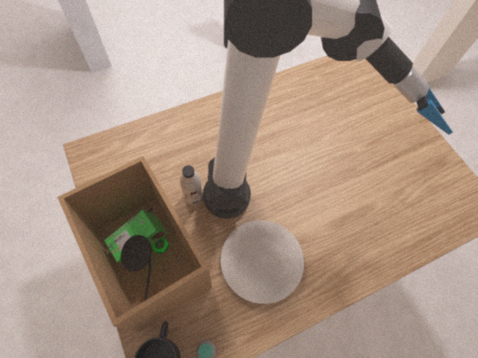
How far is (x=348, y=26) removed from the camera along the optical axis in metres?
0.549

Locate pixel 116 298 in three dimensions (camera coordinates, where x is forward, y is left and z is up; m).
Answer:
(0.715, 0.256, -0.250)

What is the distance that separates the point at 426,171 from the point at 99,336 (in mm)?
1376

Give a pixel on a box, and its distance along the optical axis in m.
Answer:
(134, 227), 0.838 m

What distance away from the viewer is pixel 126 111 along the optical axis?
1.916 metres

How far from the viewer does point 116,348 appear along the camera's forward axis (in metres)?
1.392

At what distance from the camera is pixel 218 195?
83.9 centimetres

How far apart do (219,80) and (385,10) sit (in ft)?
4.356

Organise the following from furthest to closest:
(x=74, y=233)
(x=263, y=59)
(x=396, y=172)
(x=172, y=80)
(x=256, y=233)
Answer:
(x=172, y=80)
(x=396, y=172)
(x=256, y=233)
(x=74, y=233)
(x=263, y=59)

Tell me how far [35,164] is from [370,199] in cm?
161.0

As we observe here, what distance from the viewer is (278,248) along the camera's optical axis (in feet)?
3.025

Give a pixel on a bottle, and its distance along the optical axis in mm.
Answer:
(190, 186), 864 mm

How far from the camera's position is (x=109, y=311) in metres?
0.636

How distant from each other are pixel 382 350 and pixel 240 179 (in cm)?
111.5

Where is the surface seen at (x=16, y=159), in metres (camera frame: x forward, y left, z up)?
(1.753, 1.136, 0.097)

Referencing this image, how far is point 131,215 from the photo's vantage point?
0.948 m

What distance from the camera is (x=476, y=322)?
1494mm

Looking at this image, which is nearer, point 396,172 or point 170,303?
point 170,303

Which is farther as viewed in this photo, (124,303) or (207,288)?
(207,288)
